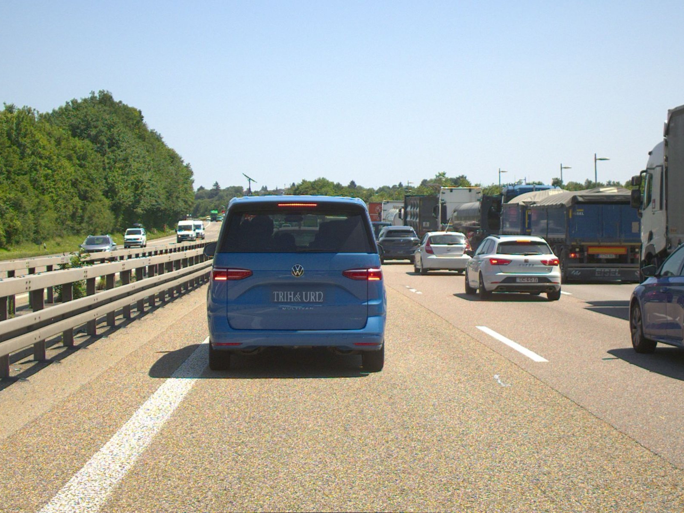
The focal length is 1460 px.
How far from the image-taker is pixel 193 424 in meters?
11.7

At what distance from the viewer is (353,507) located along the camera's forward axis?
814cm

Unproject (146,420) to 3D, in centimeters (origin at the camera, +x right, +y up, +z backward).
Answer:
(-159, -132, -1188)

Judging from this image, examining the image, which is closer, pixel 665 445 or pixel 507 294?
pixel 665 445

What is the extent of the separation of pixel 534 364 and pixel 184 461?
26.3ft

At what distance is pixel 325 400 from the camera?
13.4m

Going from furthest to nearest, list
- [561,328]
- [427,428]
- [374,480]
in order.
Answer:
[561,328], [427,428], [374,480]

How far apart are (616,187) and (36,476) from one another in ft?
115

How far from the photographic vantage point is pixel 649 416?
12318mm

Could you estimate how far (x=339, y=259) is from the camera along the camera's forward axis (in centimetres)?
1468

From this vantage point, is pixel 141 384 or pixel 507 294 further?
pixel 507 294

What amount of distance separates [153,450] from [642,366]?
26.7 feet

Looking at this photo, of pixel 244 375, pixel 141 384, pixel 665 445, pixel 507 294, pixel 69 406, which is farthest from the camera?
pixel 507 294

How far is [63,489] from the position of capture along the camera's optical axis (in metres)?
8.85

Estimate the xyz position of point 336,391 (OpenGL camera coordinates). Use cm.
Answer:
(-5, -130, -1419)

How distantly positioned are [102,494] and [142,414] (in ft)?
11.8

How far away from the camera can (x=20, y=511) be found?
8.13m

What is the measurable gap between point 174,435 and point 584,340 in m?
10.7

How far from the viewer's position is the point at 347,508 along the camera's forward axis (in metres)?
8.21

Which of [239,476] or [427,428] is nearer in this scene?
[239,476]

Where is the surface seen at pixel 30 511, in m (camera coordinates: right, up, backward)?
(-1.72, -1.40, -8.09)

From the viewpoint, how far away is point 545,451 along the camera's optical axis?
1039cm

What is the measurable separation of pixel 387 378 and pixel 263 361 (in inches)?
52.0
